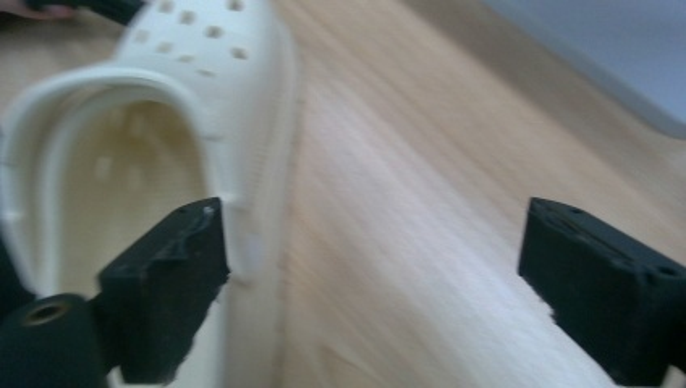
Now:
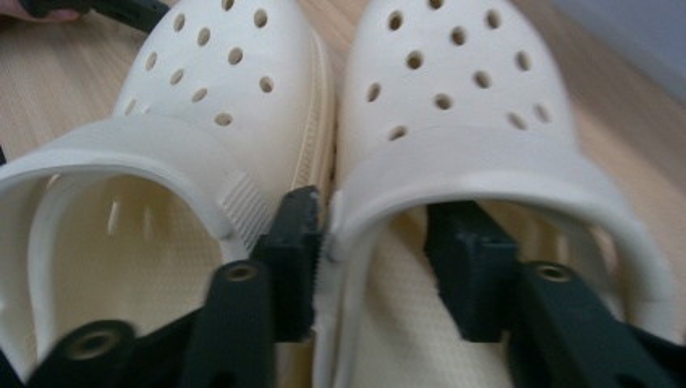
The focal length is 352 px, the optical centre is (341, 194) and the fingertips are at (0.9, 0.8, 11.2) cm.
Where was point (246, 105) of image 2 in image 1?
[225, 67]
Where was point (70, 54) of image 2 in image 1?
[61, 49]
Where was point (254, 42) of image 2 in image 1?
[230, 23]
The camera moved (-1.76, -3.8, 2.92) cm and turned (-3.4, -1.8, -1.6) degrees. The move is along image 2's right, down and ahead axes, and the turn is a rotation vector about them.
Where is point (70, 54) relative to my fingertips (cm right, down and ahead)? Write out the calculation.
In image 1: (61, 49)
Lens distortion: small
Corrected for the turn = (61, 49) rotated by (3.4, 1.8, 1.6) degrees = (76, 20)
Shift in y = 20 - 54 = -34 px
Pixels from centre = 20 - 194 = -174 px
Depth = (focal length · move down - pixels from centre · move ahead) / shift = (352 · (-3.8) - (-174) · 2.92) / (-34) = (-1337.6 - (-508.08)) / (-34) = -829.52 / (-34) = 24.4 cm
Right of the camera ≈ -19.0 cm
Down from the camera ≈ -9.9 cm
From the fingertips = (right, down, depth) - fingertips = (-19.0, -9.9, 24.4) - (0.9, 0.8, 11.2) = (-19.9, -10.7, 13.2) cm
Between the fingers? no
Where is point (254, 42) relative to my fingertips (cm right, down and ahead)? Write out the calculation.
In image 1: (230, 23)
Lens distortion: small
Corrected for the turn = (230, 23) rotated by (3.4, 1.8, 1.6) degrees = (244, -5)
Shift in y = -5 - 42 = -47 px
Pixels from centre = -5 - 194 = -199 px
Depth = (focal length · move down - pixels from centre · move ahead) / shift = (352 · (-3.8) - (-199) · 2.92) / (-47) = (-1337.6 - (-581.08)) / (-47) = -756.52 / (-47) = 16.1 cm
Right of the camera = (x - centre x) · depth / focal length = (254 - 341) · 16.1 / 352 = -4.0 cm
Down from the camera = (y - centre y) · depth / focal length = (42 - 194) · 16.1 / 352 = -7.0 cm
From the fingertips = (right, down, depth) - fingertips = (-4.0, -7.0, 16.1) - (0.9, 0.8, 11.2) = (-4.9, -7.8, 4.9) cm
Between the fingers? no
